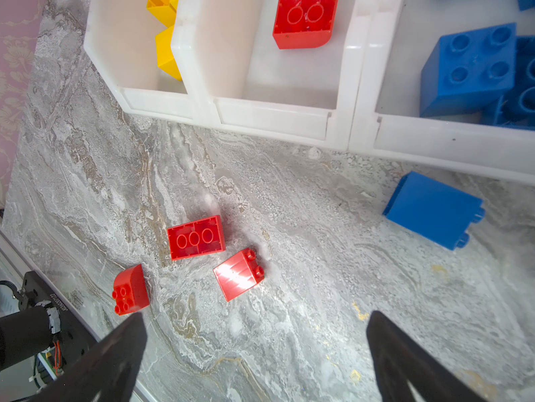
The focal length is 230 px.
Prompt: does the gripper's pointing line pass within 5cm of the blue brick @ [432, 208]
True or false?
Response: False

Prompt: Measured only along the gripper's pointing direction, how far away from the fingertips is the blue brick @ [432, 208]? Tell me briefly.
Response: About 5.5cm.

